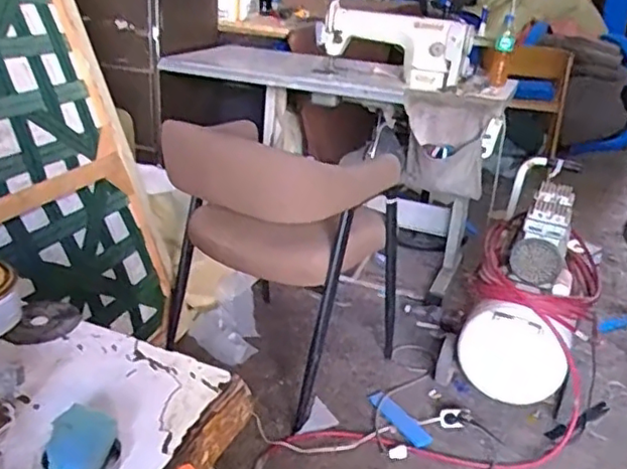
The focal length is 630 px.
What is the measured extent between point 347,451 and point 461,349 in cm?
41.2

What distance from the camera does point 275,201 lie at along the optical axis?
6.875ft

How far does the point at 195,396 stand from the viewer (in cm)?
55.6

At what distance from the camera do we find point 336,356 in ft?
6.566

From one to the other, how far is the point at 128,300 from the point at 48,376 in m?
1.277

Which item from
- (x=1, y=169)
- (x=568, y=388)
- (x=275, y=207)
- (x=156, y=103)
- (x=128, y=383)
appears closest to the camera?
(x=128, y=383)

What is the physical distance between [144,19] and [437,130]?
1.247 metres

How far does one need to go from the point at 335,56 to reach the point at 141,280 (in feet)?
3.593

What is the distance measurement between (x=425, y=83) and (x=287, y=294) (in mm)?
879

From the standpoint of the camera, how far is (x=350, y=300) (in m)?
2.391

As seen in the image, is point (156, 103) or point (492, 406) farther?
point (156, 103)

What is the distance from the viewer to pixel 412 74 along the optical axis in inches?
85.91

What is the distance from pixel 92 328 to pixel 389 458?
112.0cm

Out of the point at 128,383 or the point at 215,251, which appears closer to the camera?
the point at 128,383

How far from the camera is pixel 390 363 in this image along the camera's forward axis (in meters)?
1.981

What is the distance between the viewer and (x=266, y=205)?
208.5cm

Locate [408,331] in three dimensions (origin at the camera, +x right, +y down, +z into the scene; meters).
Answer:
(0.324, 0.331, 2.154)

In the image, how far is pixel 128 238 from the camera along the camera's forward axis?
186.9 centimetres

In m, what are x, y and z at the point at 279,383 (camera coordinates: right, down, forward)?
(-0.096, 0.426, 1.802)

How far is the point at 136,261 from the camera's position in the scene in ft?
6.094

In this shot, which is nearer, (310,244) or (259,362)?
(310,244)

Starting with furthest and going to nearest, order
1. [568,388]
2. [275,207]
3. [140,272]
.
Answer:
[275,207] > [140,272] > [568,388]

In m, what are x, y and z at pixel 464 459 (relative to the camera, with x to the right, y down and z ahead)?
(0.376, 0.562, 1.579)
